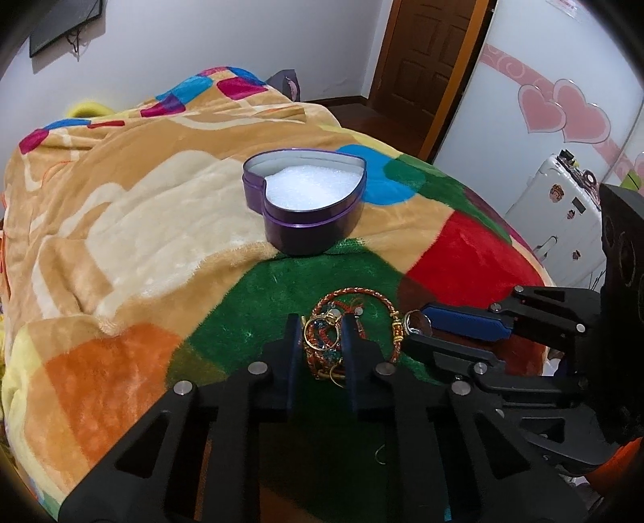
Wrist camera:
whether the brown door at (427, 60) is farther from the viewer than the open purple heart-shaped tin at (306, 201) yes
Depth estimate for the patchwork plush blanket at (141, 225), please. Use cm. 16.8 cm
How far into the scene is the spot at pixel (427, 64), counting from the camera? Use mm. 1230 mm
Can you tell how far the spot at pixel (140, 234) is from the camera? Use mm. 163 mm
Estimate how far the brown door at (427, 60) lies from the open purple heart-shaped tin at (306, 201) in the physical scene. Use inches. 74.1 in
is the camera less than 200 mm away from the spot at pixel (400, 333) yes
